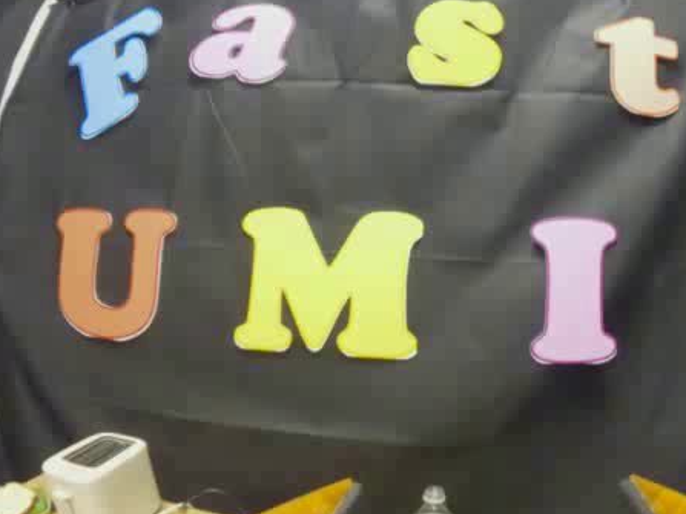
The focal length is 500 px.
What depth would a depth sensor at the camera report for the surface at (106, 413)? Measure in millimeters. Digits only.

962

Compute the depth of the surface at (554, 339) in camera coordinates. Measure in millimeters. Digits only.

826

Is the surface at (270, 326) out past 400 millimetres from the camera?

yep

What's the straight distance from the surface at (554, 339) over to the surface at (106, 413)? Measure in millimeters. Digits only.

970

